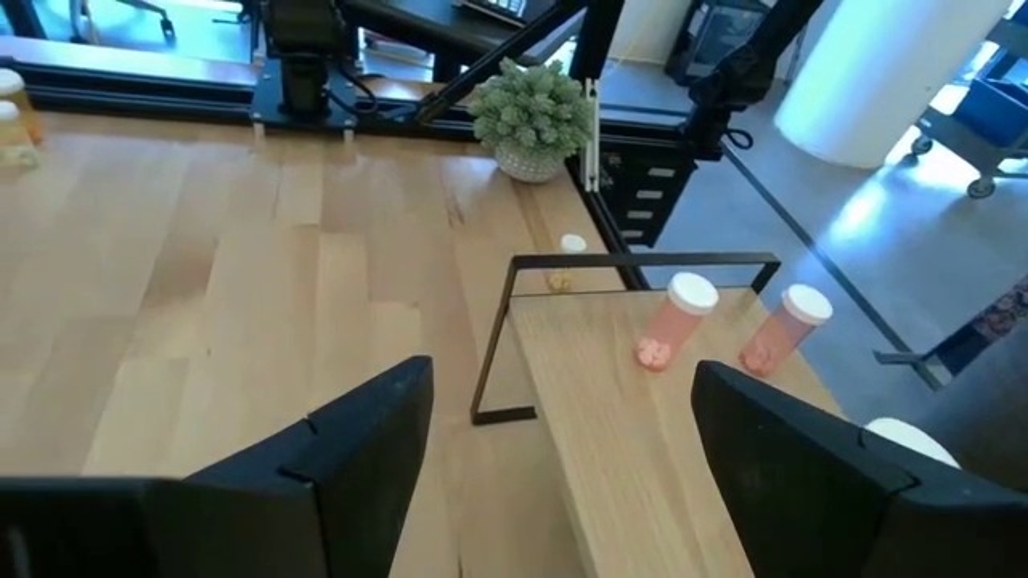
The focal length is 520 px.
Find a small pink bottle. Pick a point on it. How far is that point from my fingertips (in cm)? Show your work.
Where the fingertips would meet: at (567, 387), depth ≈ 11.0 cm
Small pink bottle: at (691, 302), depth ≈ 29.3 cm
Forward = object depth - fingertip depth = 29.3 - 11.0 = 18.3 cm
Right of the fingertips ≈ 8.7 cm
Down from the fingertips ≈ -1.6 cm
Straight-line distance = √(forward² + right² + down²) = √(18.3² + 8.7² + (-1.6)²) = 20.3 cm
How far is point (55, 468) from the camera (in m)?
0.34
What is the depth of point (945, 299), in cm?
216.3
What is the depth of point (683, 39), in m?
3.56
